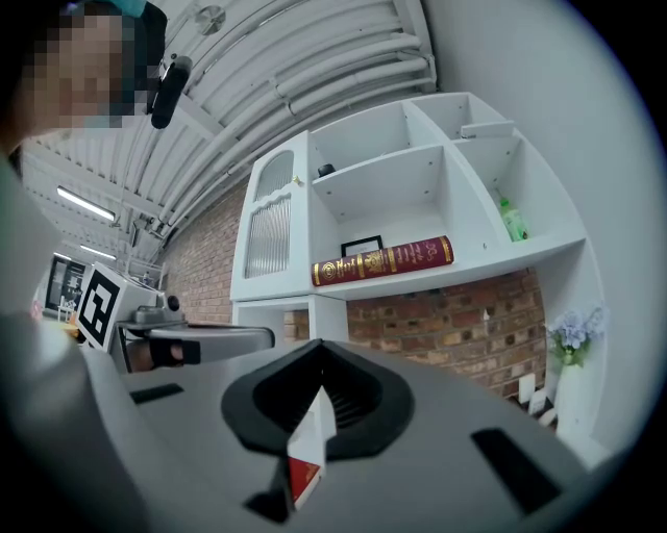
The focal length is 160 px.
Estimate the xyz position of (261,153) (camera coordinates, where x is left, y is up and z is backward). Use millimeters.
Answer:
(619, 1060, -1215)

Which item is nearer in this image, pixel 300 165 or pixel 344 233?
pixel 300 165

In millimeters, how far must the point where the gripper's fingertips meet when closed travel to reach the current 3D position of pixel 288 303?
271

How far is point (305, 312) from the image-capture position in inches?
27.78

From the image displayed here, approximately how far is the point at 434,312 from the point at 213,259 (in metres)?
1.68

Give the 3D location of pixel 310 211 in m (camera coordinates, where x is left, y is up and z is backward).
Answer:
(0.046, 0.145, -0.397)

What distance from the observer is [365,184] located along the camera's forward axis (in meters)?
0.45

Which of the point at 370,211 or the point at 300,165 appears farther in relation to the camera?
the point at 370,211

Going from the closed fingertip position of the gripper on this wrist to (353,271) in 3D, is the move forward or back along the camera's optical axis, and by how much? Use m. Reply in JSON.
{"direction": "forward", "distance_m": 0.194}

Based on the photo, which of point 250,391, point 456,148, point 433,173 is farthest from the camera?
point 433,173

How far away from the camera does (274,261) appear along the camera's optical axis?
1.357 ft

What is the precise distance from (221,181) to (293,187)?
58.93 inches

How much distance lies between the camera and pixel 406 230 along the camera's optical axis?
520mm

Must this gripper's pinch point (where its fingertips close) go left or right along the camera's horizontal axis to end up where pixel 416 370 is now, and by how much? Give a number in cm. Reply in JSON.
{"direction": "right", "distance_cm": 5.3}

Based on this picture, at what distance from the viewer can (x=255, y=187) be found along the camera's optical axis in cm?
56.2

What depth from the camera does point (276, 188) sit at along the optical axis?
0.51m

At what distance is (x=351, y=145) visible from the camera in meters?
0.59

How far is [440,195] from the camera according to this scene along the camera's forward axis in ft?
1.43

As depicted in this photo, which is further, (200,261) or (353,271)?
(200,261)

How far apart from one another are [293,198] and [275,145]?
1212mm

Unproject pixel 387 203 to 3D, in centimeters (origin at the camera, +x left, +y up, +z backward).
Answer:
(-21.4, 23.2, -52.7)

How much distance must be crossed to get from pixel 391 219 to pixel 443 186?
0.21 m

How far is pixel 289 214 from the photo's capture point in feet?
1.42

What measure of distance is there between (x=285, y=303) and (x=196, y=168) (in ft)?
7.29

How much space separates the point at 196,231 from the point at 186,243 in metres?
0.23

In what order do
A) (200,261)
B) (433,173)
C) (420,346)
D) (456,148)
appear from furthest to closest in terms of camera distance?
(200,261) > (420,346) > (433,173) > (456,148)

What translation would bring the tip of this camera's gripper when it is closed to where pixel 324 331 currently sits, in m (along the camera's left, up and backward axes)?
(0.001, -0.097, -0.248)
